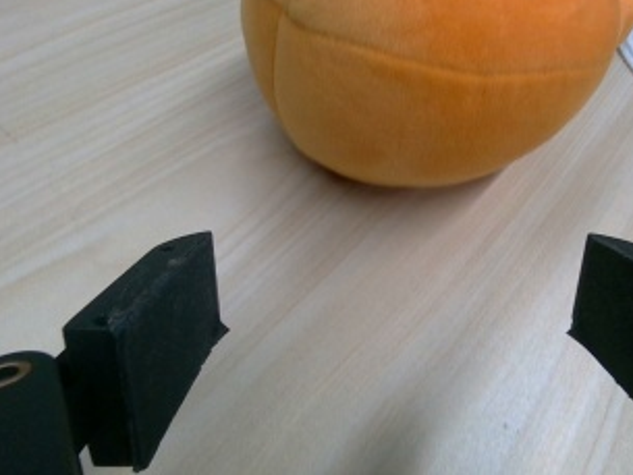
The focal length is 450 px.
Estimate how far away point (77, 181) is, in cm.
17.3
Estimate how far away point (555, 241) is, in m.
0.189
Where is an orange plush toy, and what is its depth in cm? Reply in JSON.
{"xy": [426, 73], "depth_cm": 11.8}
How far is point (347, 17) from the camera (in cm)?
11.4
